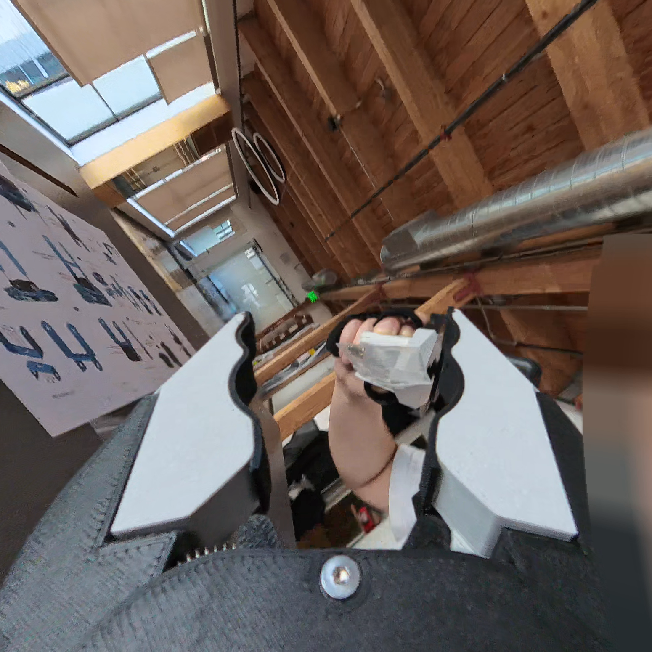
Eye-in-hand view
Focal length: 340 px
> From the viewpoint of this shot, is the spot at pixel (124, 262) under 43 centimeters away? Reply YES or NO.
NO
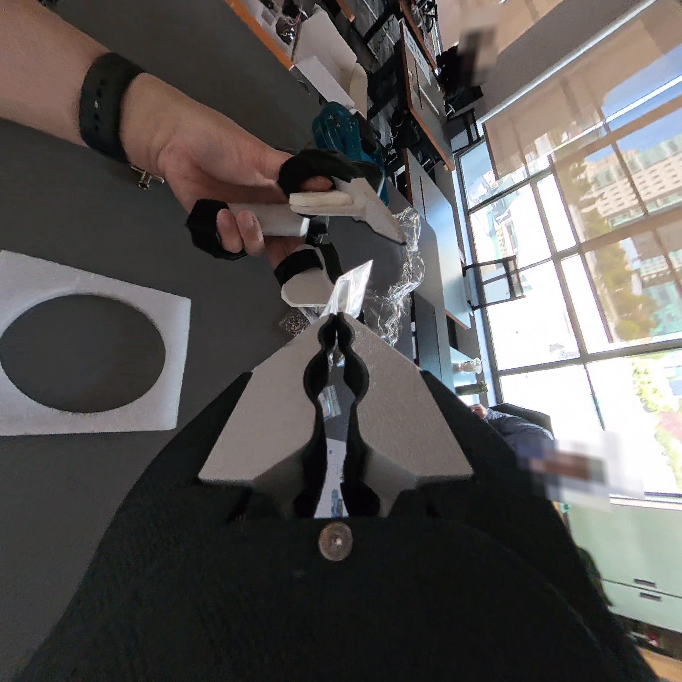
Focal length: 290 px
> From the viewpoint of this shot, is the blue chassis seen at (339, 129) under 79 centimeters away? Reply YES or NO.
YES
